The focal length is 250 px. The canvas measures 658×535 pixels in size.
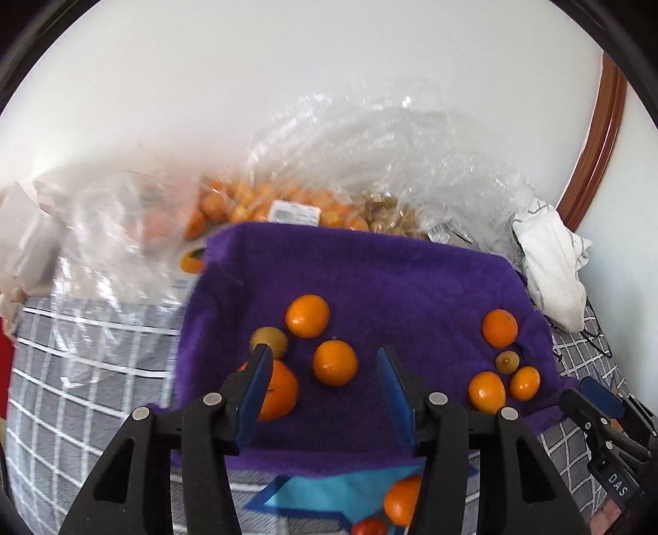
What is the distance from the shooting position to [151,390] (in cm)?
15.0

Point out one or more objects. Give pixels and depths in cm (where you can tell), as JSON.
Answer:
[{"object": "small orange", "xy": [335, 362], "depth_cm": 16.5}, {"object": "yellowish fruit", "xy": [269, 340]}, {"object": "purple towel", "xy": [390, 272], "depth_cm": 26.3}, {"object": "larger orange", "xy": [277, 390], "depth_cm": 14.0}]

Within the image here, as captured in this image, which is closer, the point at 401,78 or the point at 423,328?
the point at 423,328

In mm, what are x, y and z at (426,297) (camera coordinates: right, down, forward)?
(105, 12, 248)

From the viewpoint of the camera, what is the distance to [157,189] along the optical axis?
0.738 ft

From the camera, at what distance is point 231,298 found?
0.193 m

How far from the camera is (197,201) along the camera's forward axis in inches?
9.35

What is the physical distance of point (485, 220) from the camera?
0.338 m

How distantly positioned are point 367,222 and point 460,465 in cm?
28.0

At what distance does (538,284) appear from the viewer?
0.861ft

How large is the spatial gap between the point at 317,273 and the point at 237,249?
80 mm

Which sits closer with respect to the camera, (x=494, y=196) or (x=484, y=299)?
(x=484, y=299)

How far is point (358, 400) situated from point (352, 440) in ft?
0.102

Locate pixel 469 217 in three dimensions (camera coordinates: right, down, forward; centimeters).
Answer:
(22.1, -10.5, 33.3)

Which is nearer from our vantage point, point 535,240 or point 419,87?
point 419,87

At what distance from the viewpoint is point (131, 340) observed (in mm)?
170

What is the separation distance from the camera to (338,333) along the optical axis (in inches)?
8.16
